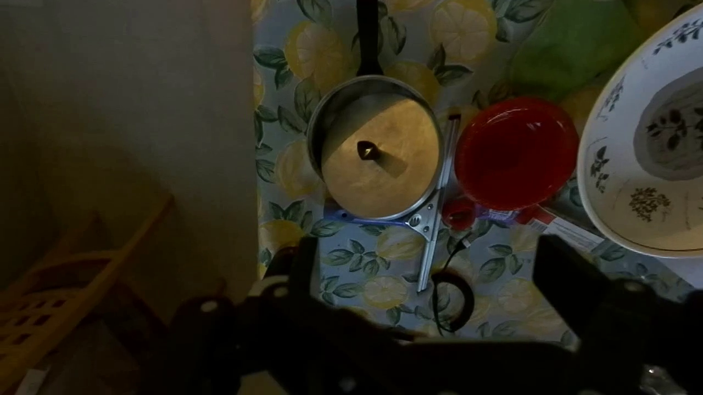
Can you see the pot? Yes or no? -> Yes
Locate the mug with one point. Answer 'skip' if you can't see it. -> skip
